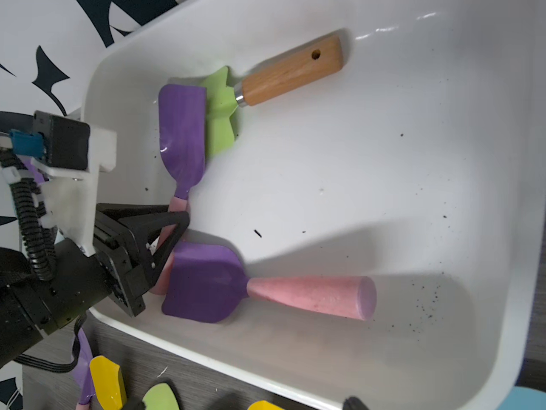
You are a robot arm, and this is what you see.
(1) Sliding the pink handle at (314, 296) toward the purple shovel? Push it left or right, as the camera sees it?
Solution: left
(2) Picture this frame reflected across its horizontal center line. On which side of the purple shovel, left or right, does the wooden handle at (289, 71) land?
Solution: right
